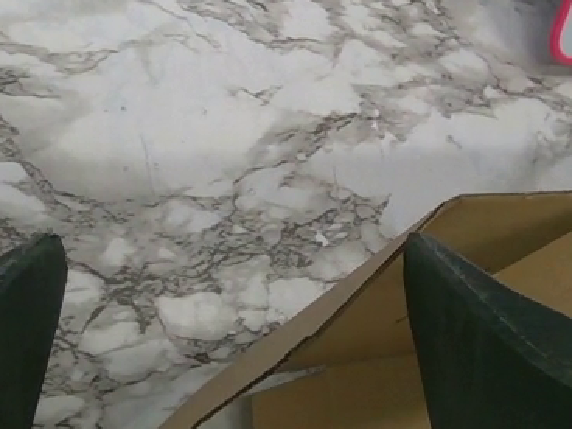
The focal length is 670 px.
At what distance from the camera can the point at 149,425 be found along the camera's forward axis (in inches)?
11.77

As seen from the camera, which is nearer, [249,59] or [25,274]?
[25,274]

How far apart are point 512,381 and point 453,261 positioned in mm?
38

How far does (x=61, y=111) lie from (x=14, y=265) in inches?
8.47

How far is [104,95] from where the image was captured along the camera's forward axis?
33.1 centimetres

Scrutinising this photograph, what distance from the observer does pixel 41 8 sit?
1.073 ft

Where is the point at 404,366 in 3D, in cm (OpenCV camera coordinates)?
(6.1, 7.7, 35.5)

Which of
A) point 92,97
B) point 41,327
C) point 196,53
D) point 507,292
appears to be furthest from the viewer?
point 196,53

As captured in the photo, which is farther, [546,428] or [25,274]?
[25,274]

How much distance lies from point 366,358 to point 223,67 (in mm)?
172

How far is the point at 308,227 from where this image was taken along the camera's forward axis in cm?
36.7

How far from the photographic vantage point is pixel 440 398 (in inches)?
4.75

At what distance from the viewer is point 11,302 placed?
0.115m

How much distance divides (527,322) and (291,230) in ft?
0.874

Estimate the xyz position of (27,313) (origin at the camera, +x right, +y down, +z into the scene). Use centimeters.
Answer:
(-4.8, 1.8, 12.3)

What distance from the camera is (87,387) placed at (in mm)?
291

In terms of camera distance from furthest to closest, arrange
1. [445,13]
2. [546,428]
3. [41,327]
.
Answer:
[445,13]
[41,327]
[546,428]

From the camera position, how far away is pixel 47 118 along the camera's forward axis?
0.314 m

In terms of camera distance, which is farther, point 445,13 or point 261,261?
point 445,13

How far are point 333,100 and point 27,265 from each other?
0.298 meters

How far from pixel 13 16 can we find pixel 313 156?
0.570ft

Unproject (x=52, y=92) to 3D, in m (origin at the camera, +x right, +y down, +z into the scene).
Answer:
(-0.113, -0.059, 0.318)

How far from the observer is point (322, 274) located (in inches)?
14.27
